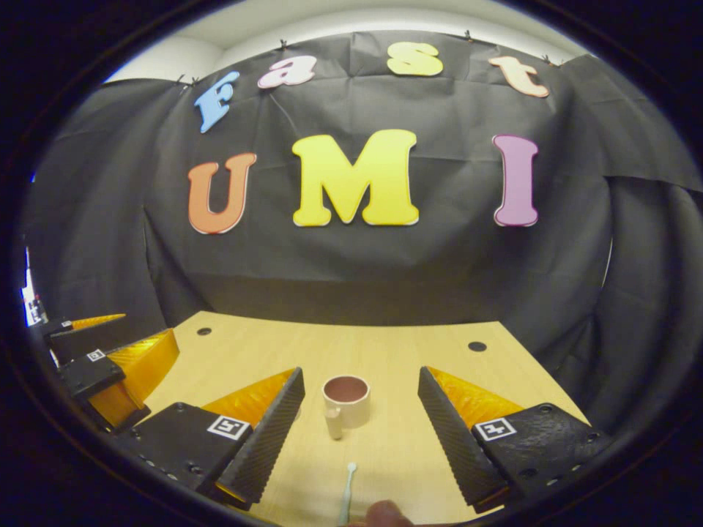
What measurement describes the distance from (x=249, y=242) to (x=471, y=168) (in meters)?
0.696

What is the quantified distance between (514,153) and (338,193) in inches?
21.57

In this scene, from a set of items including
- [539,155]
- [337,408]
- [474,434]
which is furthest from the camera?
[539,155]

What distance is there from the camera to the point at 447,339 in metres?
0.600

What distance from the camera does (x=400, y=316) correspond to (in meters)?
0.690

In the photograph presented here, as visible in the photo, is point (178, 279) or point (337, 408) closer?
point (337, 408)

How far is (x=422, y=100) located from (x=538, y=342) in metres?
1.014

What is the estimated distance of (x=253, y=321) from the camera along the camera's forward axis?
2.381ft

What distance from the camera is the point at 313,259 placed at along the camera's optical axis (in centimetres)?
66.6

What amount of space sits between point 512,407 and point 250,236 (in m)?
0.734

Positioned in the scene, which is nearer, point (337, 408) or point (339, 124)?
point (337, 408)

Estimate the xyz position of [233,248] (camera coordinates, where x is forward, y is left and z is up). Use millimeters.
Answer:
(685, 378, 56)

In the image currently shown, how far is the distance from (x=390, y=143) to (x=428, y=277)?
0.449 meters

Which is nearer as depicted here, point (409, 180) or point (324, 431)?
point (324, 431)

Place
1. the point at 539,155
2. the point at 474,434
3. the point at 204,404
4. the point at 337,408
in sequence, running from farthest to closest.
the point at 539,155
the point at 204,404
the point at 337,408
the point at 474,434

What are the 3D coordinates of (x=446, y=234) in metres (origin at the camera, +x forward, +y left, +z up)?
(0.586, -0.251, 0.089)

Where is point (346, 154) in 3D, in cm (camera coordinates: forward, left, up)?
(60.7, 2.0, 35.2)

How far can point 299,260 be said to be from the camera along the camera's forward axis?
0.671m

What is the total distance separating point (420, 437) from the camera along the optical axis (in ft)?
0.931

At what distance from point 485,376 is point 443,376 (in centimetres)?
44.5

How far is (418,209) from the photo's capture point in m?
0.594

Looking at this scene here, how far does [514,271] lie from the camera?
1.905ft

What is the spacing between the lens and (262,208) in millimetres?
657
